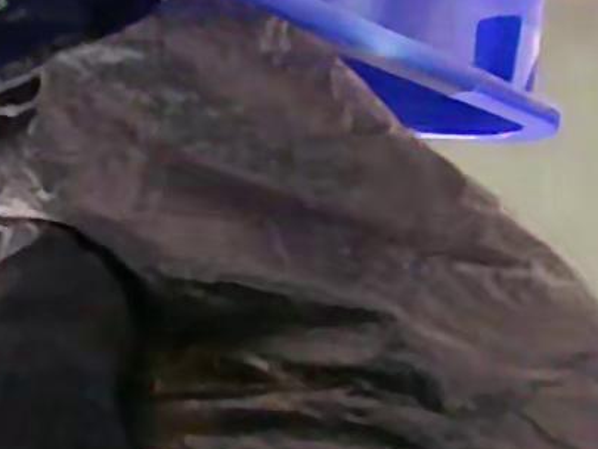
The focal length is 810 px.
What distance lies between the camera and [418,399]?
9.2 centimetres

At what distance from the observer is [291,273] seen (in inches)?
3.80

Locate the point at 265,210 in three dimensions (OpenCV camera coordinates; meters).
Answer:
(-0.004, -0.001, 0.099)

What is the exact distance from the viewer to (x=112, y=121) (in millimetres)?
105

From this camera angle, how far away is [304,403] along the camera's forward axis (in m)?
0.097

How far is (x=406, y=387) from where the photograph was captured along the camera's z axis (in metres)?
0.092

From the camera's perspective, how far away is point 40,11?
0.128m

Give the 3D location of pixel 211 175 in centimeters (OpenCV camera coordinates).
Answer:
(-1.1, -0.6, 10.2)

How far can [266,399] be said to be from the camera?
9.9cm

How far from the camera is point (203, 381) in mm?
100

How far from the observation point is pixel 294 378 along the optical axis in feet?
0.319
